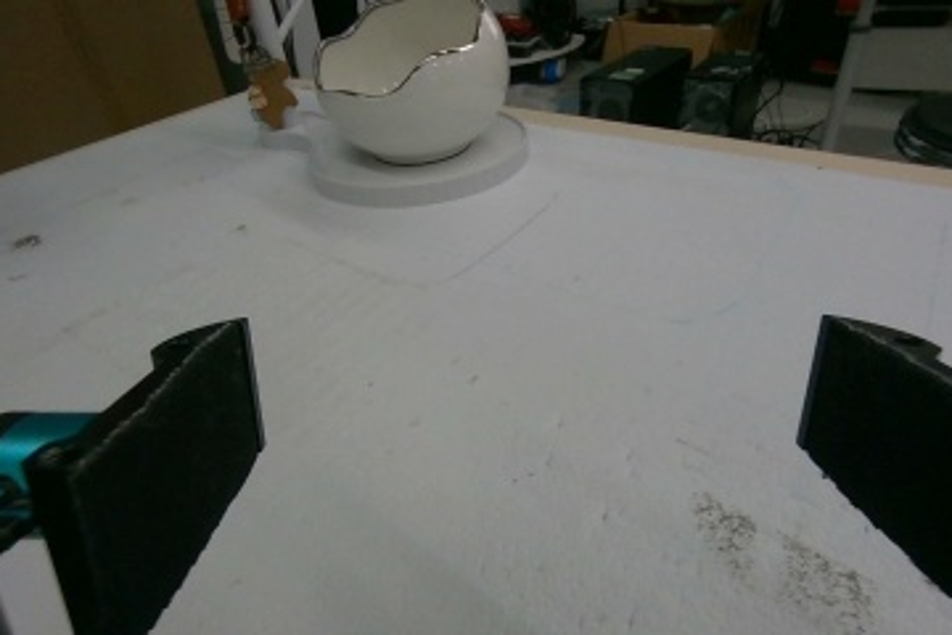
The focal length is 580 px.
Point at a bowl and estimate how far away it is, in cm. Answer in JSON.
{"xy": [416, 120], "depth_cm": 36.1}
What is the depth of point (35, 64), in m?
1.515
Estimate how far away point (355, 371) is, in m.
0.252
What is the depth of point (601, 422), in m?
0.216
